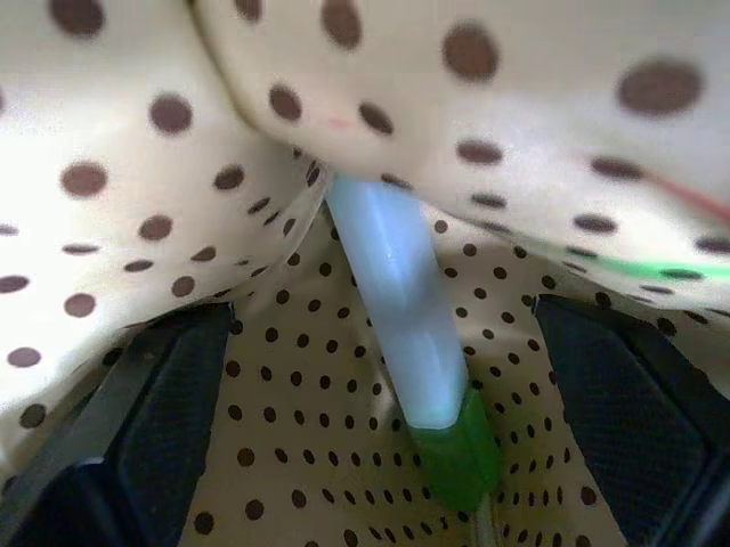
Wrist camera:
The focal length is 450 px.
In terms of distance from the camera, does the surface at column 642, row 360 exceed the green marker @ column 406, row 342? no
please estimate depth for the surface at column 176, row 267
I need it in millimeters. 73 millimeters
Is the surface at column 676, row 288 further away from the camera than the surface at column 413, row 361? no
